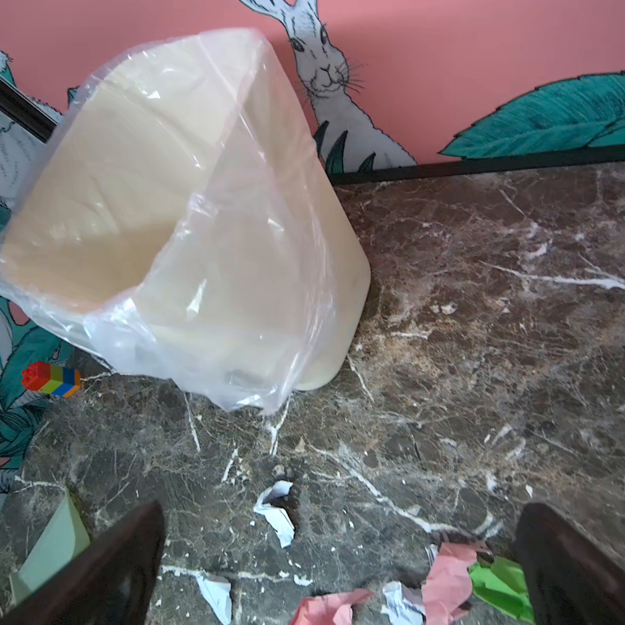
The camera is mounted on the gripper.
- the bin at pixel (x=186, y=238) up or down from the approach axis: up
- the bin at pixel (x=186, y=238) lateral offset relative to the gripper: 7.8 cm to the left
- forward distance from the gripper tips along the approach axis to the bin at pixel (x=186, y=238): 12.7 cm
